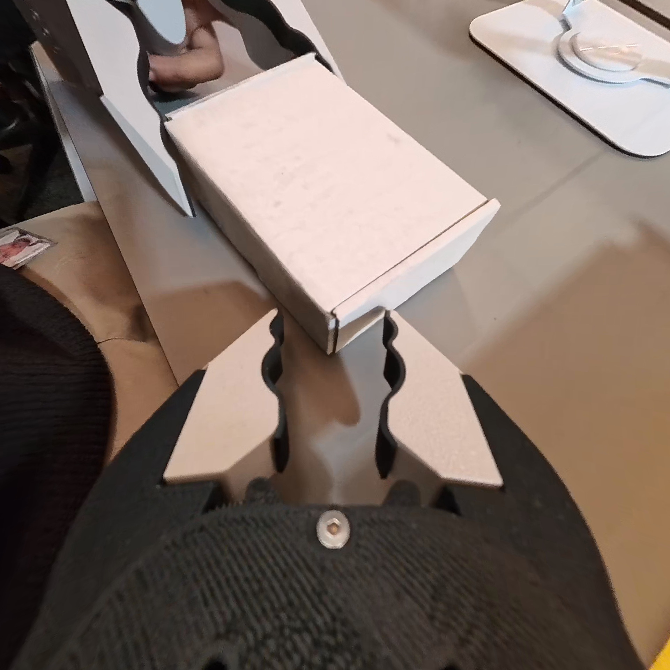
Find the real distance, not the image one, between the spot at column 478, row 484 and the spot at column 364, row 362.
~10.7 centimetres

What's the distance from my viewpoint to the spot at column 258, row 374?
~9.0 centimetres

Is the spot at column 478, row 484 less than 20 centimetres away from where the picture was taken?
Yes

